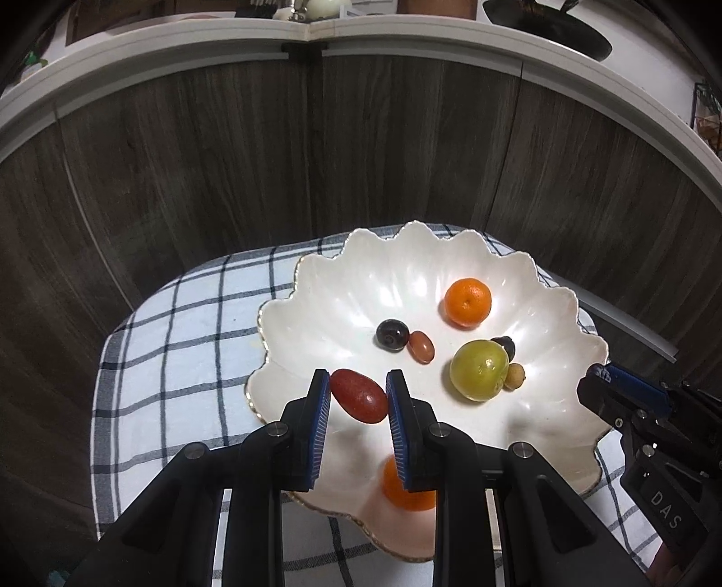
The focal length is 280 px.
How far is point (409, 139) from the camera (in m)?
0.41
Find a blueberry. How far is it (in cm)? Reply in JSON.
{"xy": [392, 333], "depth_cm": 23.0}
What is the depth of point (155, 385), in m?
0.20
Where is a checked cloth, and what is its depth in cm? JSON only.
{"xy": [176, 365], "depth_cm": 22.1}
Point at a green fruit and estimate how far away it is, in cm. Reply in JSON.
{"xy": [479, 365], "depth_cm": 18.3}
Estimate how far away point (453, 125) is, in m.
0.35
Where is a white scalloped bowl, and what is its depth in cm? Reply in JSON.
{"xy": [377, 280], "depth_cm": 26.6}
